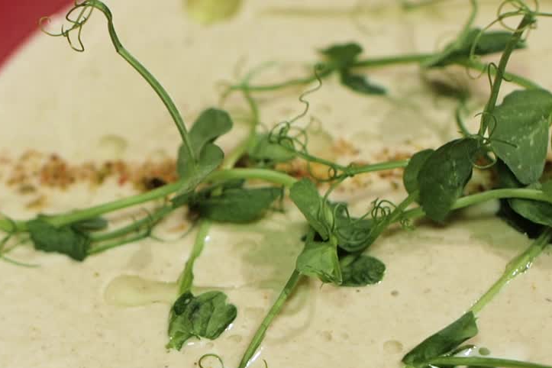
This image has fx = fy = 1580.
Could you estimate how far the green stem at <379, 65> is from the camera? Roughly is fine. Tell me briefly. It's about 331 mm away.
